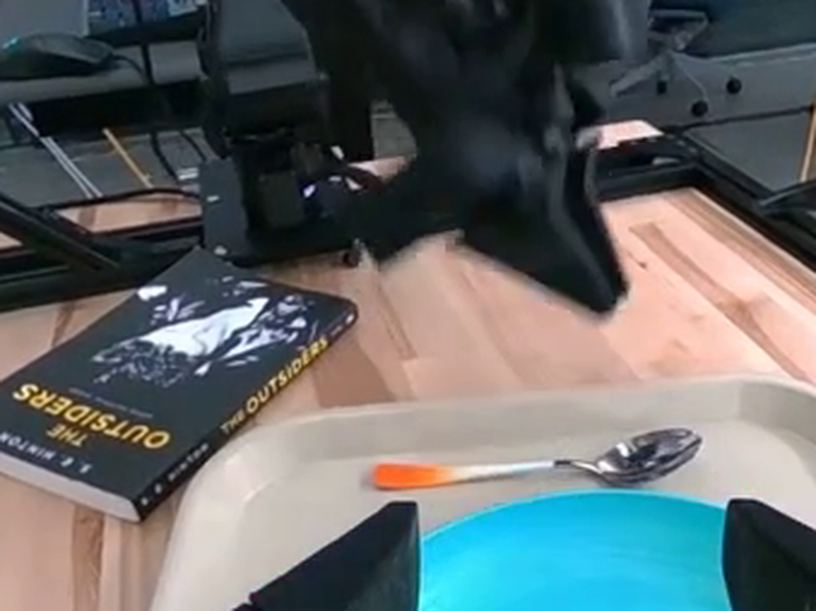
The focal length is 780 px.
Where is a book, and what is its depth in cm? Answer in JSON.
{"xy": [99, 424], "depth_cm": 43.0}
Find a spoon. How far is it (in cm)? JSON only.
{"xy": [655, 453], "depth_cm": 41.1}
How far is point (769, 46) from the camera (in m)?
3.742
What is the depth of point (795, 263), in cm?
58.9
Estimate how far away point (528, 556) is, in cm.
35.1
